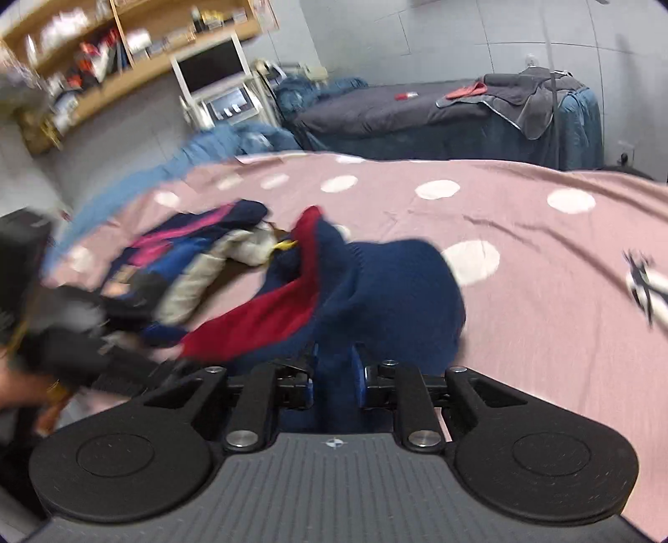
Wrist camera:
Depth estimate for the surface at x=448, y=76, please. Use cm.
Roughly 138.8 centimeters from the viewpoint.
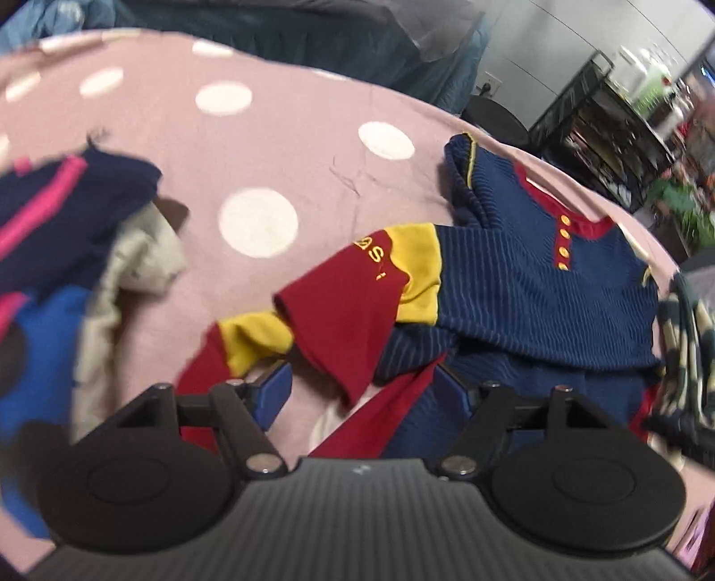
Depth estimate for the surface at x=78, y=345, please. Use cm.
Roughly 12.8 centimeters from the viewpoint.
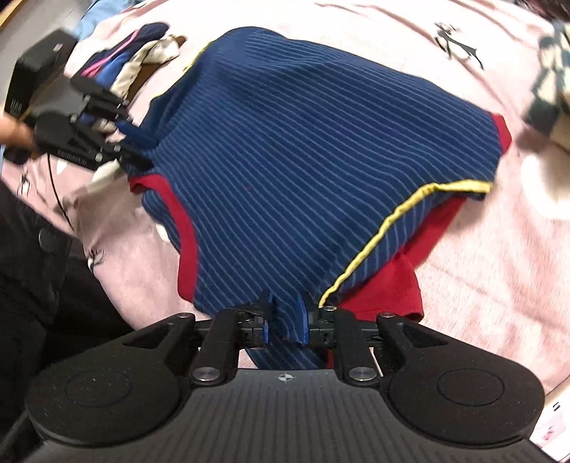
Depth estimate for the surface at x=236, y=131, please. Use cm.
Roughly 23.0 centimeters from the viewpoint.
